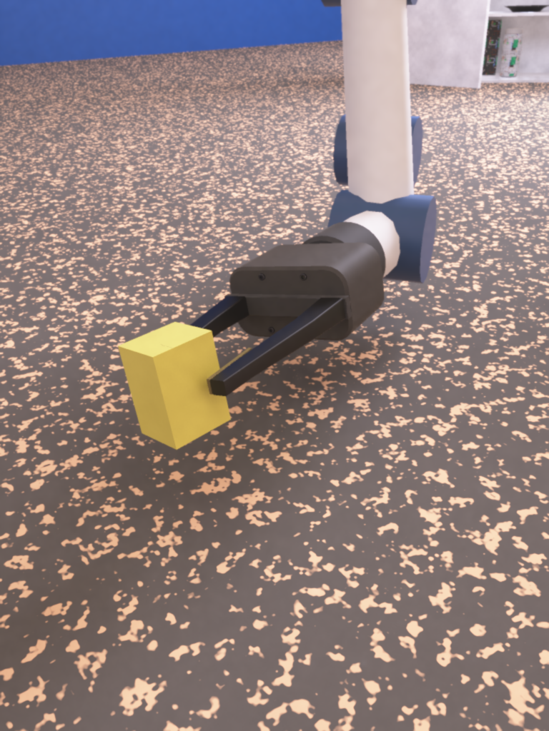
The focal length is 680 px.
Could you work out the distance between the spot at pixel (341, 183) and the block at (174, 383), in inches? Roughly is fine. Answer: Around 19 in.
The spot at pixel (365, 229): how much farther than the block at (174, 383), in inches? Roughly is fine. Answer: Around 7 in.
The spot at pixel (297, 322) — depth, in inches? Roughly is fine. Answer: Around 17 in.
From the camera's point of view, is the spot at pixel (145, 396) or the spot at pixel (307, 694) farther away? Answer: The spot at pixel (145, 396).
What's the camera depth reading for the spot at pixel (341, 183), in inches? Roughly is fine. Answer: Around 31 in.
